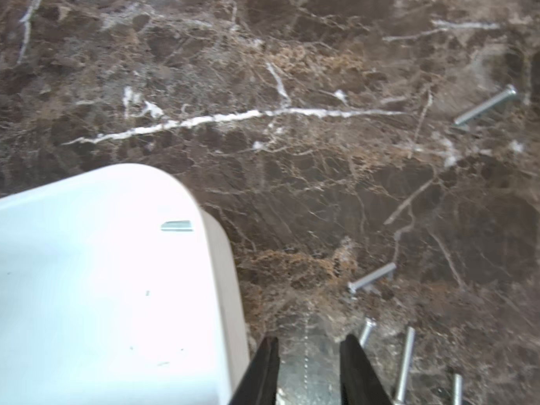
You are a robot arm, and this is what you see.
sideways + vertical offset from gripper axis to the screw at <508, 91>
5.3 in right, 2.8 in up
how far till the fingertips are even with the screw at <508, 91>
about 5.0 in
